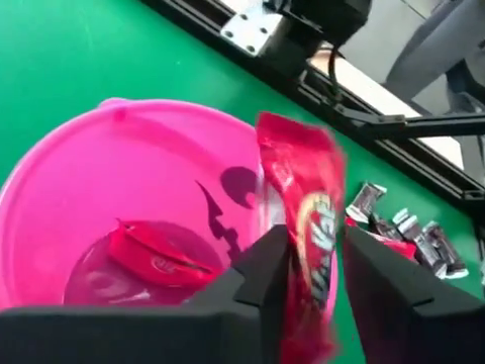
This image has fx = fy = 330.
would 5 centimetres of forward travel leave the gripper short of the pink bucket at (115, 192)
Yes
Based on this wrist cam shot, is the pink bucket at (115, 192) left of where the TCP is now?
Yes
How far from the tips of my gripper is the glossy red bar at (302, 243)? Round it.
2 centimetres
